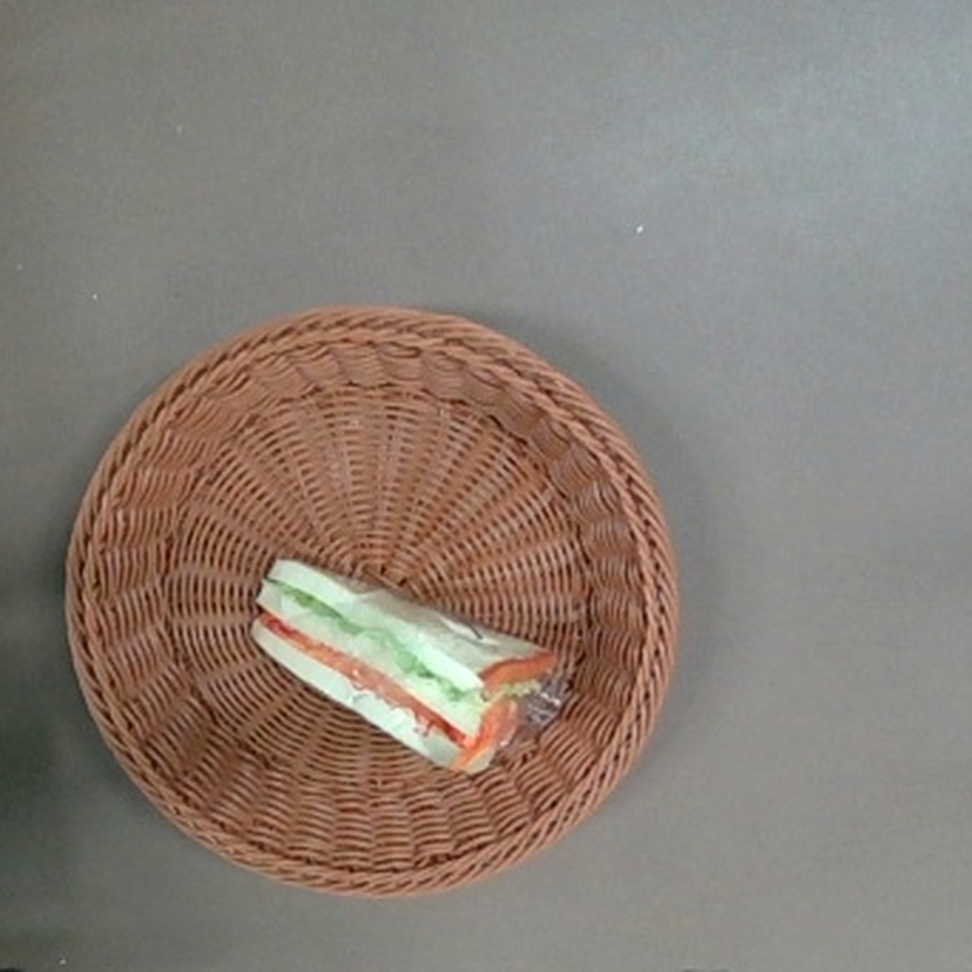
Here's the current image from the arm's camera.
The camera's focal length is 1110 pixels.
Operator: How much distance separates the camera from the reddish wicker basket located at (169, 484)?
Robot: Approximately 54.4 cm
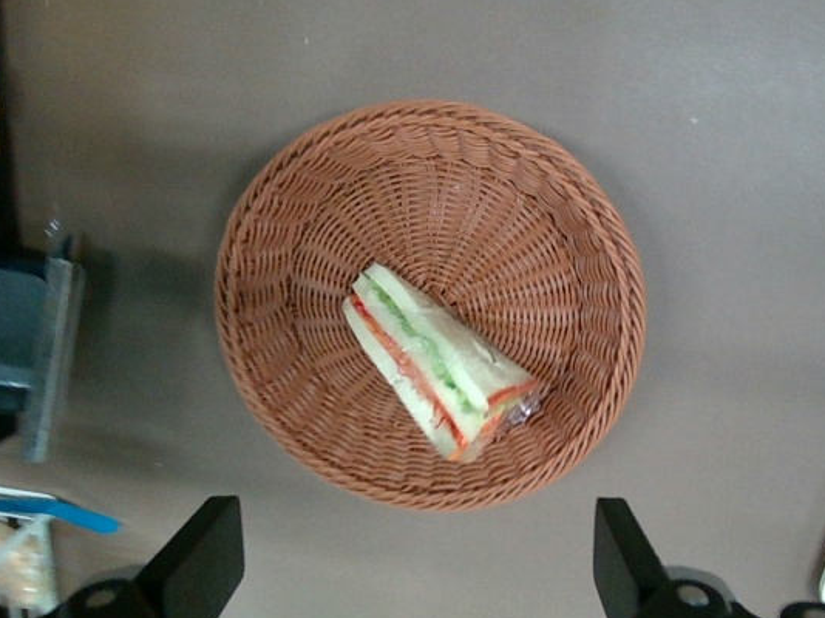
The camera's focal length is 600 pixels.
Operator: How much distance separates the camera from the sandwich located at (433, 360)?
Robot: Approximately 37.3 cm
